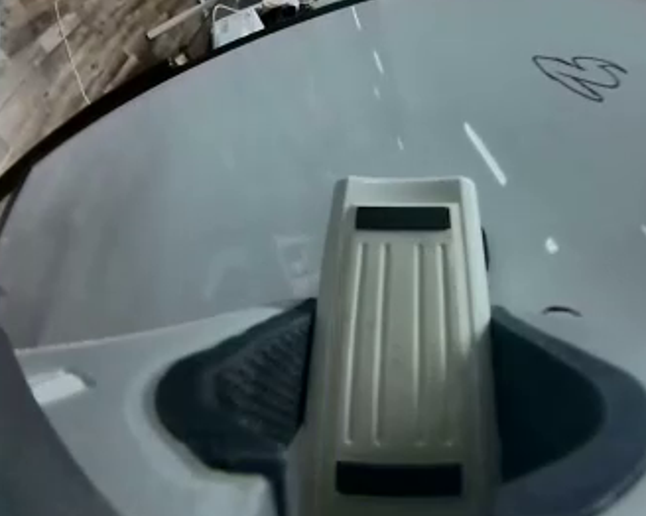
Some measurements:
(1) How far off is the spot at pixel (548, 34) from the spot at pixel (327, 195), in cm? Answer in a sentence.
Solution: Measured point to point, the spot at pixel (327, 195) and the spot at pixel (548, 34) are 22.2 centimeters apart.
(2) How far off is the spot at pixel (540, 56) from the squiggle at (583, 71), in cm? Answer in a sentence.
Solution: Measured point to point, the squiggle at (583, 71) and the spot at pixel (540, 56) are 3.6 centimeters apart.
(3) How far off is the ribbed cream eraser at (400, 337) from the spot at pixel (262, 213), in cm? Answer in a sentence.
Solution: Measured point to point, the spot at pixel (262, 213) and the ribbed cream eraser at (400, 337) are 11.5 centimeters apart.
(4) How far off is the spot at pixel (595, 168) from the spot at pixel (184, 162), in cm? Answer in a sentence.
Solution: Measured point to point, the spot at pixel (184, 162) and the spot at pixel (595, 168) are 27.7 centimeters apart.
